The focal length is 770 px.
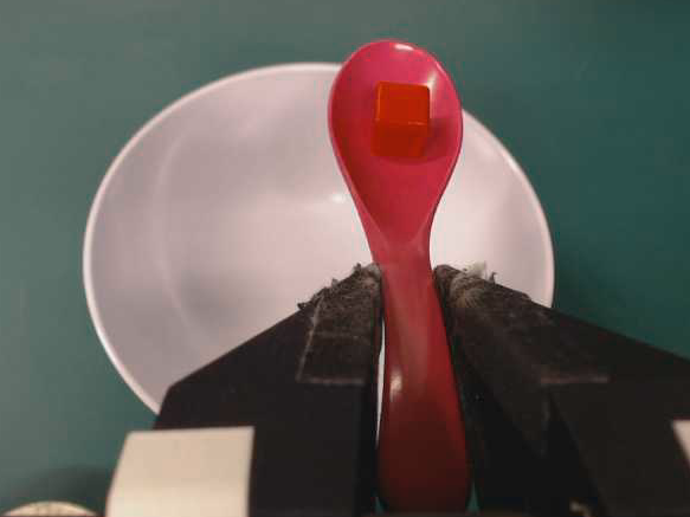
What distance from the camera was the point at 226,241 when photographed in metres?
0.306

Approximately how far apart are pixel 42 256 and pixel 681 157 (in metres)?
0.302

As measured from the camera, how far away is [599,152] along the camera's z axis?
37.6 centimetres

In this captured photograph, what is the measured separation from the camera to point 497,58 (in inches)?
15.80

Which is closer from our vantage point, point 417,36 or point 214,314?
point 214,314

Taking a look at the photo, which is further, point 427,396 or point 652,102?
point 652,102

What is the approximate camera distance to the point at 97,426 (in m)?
0.284

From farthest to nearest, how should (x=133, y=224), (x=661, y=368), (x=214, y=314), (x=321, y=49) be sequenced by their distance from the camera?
(x=321, y=49) → (x=214, y=314) → (x=133, y=224) → (x=661, y=368)

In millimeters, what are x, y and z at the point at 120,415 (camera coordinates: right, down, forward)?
(-84, 59, 287)

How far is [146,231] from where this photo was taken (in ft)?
0.898

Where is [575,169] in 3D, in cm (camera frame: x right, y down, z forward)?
(11.1, -4.3, 36.9)

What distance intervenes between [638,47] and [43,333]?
0.333 m

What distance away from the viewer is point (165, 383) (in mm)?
239

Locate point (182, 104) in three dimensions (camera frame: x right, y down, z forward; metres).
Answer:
(-0.059, -0.056, 0.278)

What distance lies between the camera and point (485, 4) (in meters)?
0.422

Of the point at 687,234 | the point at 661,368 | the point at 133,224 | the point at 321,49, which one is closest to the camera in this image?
the point at 661,368

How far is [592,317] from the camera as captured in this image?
0.329 meters

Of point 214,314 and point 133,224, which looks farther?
point 214,314

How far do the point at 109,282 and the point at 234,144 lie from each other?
8.1cm

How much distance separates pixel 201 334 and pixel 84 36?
184mm

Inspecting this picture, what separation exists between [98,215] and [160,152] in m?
0.039

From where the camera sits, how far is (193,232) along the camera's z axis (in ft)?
0.970

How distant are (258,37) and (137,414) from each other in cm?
20.3
